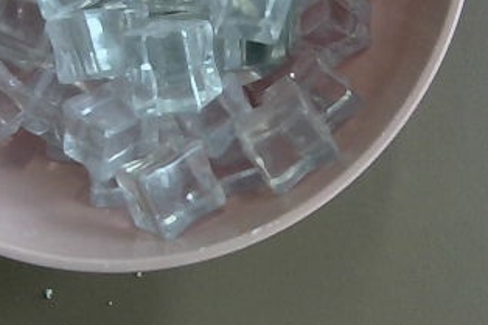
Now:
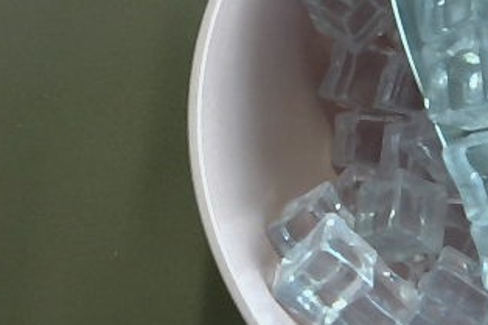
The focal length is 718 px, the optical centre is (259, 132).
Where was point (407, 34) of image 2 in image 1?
out of view
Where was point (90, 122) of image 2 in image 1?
out of view
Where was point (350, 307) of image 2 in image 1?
out of view
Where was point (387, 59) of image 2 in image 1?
out of view
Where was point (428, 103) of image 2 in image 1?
out of view
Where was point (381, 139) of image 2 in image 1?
out of view
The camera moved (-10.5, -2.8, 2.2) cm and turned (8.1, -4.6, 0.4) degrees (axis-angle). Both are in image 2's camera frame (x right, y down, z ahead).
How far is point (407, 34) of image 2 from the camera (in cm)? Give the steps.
Same point in image 1: out of view, so can't triangulate
Depth by eye: about 20.1 cm
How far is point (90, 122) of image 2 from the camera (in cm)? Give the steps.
Same point in image 1: out of view, so can't triangulate
Depth by eye: about 29.6 cm
